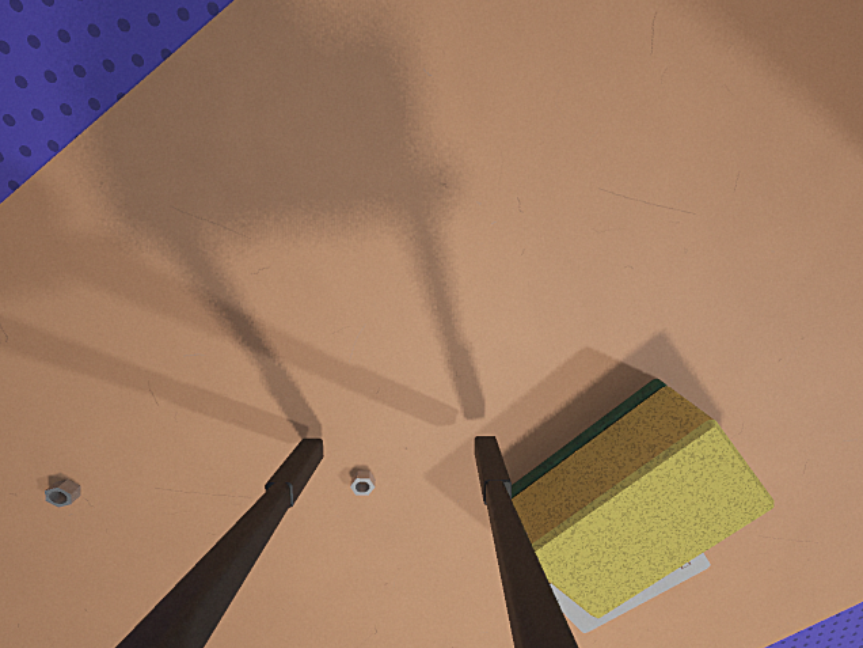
Operator: Please give the three-axis offset from the jaws to the nut at (63, 493). (Unit: centimeters) Roughly is fine. Say it as you would aloud.
Robot: left: fifteen centimetres; down: two centimetres; back: zero centimetres
Operator: State the distance between the gripper fingertips and the sponge at (635, 499). (Unit: centimeters) Roughly is fine. Say it as you would aloud.
Robot: ten centimetres
Operator: The nut at (362, 488): does the gripper go up or down in its camera picture to point straight at it?
Robot: down
